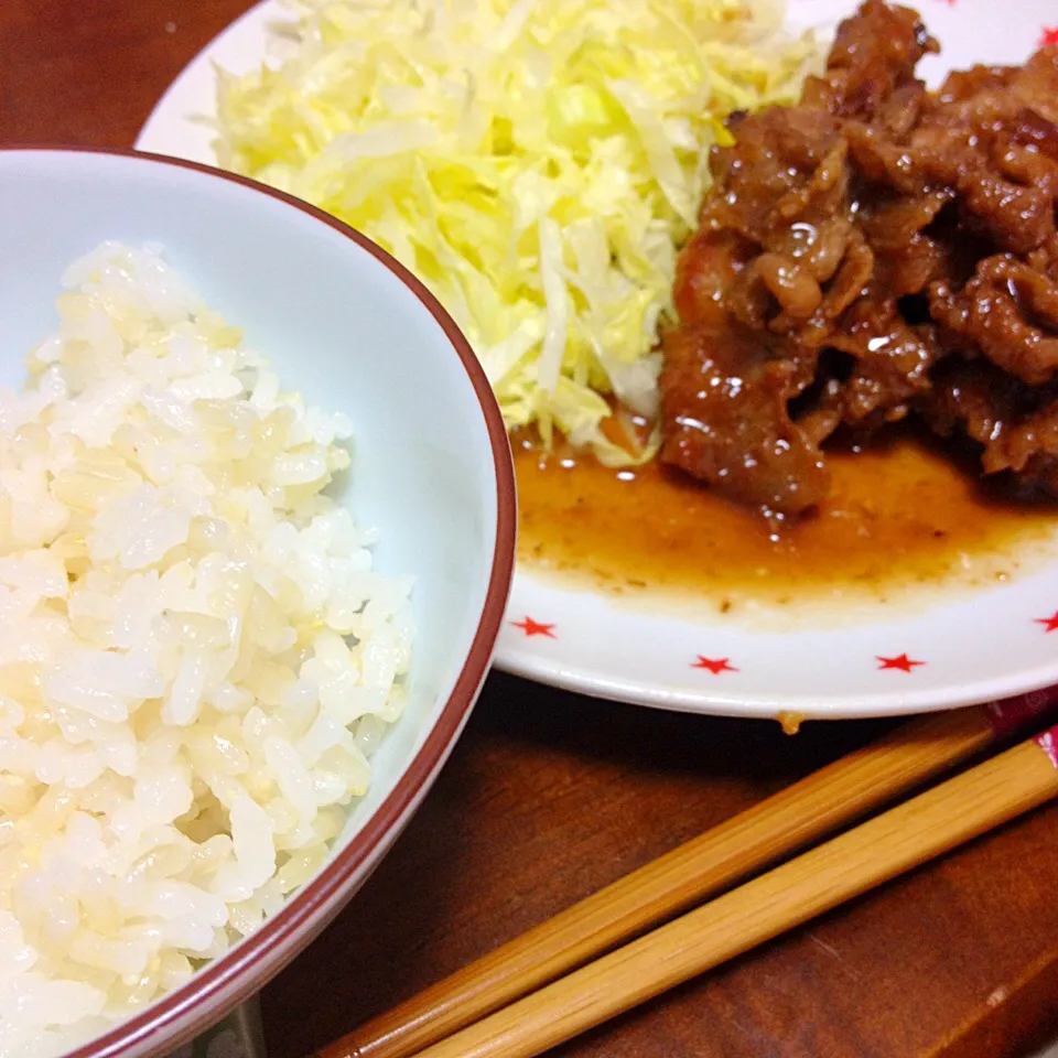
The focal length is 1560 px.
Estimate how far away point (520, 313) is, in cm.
30.1
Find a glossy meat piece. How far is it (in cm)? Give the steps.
Pixel: (741, 418)
Edge pixels: (681, 327), (800, 510)
Apparent size = √((800 − 681)² + (510 − 327)²) = 218 px
Physical size ≈ 4.0 cm
Depth = focal length × physical size ÷ apparent size = 1560 × 4.0 ÷ 218 = 28.6 cm
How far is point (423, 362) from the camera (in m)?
0.217
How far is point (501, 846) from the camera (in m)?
0.238
